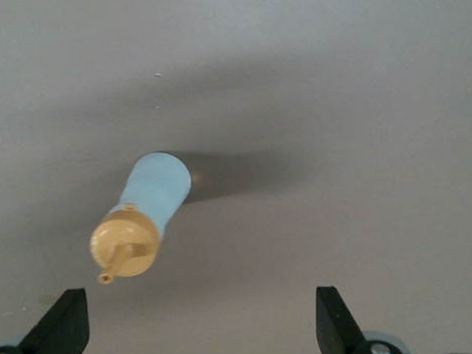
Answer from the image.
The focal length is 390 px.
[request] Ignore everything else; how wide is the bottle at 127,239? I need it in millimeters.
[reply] Roughly 50 mm.
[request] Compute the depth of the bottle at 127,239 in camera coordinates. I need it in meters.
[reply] Somewhere near 0.31 m.
